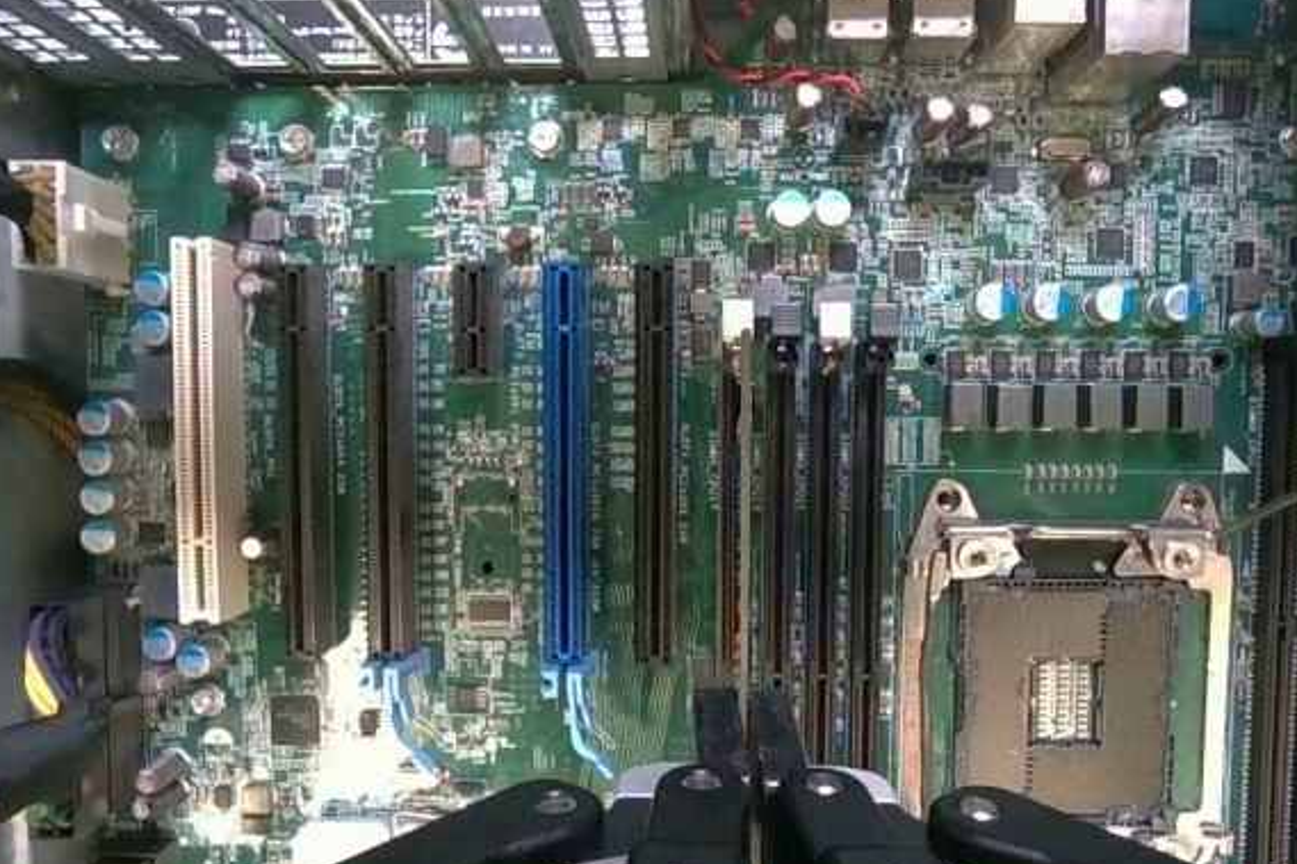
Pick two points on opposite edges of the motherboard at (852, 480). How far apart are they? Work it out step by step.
Real size ~ 26.4 cm
Opposite edges: (125, 506), (1257, 467)
Apparent size = sqrt((1257 - 125)**2 + (506 - 467)**2) = 1133 px
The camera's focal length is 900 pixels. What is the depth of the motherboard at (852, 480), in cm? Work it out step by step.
Depth = focal length * real size / apparent size = 900 * 26.4 / 1133 = 21.0 cm
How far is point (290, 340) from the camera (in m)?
0.199
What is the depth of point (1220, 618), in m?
0.206
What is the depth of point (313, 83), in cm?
20.5
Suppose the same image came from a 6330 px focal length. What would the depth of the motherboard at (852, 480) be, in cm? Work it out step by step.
Depth = focal length * real size / apparent size = 6330 * 26.4 / 1133 = 147.5 cm
